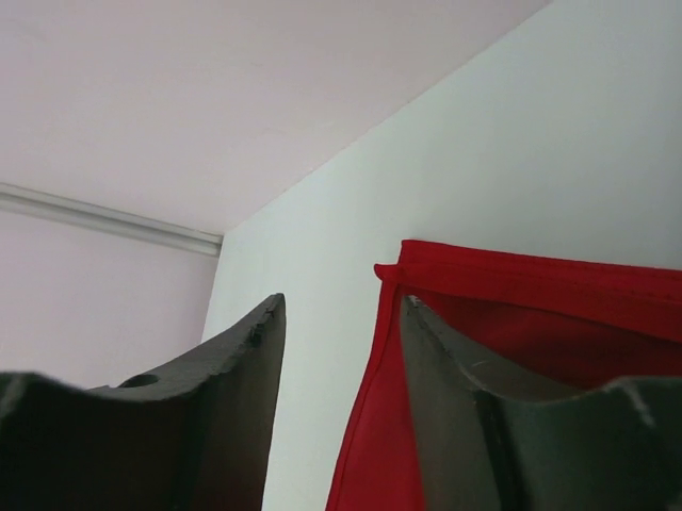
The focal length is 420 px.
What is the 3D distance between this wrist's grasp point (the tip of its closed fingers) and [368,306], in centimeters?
5.8

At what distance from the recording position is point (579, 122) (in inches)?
4.82

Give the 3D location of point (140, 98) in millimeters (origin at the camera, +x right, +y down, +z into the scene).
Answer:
(-136, -106, 272)

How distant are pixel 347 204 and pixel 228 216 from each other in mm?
302

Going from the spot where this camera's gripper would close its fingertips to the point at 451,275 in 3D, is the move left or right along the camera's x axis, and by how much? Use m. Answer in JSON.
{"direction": "right", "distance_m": 0.040}

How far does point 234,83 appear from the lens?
23.7cm

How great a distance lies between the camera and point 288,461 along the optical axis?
0.797ft

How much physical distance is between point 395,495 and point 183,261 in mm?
554

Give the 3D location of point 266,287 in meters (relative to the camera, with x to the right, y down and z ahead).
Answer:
(-0.069, 0.026, 0.366)

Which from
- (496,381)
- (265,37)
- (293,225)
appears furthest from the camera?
(293,225)

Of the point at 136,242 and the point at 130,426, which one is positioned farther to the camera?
the point at 136,242

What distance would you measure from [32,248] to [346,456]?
22.17 inches

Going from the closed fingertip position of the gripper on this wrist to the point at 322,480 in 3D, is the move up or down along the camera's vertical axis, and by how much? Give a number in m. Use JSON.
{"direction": "down", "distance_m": 0.094}

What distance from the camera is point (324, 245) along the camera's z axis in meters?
0.275

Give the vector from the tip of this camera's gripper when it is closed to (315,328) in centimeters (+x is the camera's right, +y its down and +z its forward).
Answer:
(-1.7, 2.6, 10.3)

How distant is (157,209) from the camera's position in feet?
1.777

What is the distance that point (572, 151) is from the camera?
4.80 inches

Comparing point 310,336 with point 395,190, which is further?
point 310,336

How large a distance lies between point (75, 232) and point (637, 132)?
25.60 inches

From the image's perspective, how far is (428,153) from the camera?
0.624 feet

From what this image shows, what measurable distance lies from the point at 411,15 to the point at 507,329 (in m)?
0.128

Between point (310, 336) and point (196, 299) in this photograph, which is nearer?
point (310, 336)

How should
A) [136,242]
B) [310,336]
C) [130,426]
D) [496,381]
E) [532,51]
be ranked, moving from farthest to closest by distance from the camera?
[136,242] → [310,336] → [532,51] → [496,381] → [130,426]

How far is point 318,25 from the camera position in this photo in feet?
0.595

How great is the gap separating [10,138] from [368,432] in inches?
17.11

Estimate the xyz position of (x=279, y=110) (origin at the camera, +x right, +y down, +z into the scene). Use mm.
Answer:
(-41, -91, 255)

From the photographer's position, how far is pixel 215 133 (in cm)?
30.1
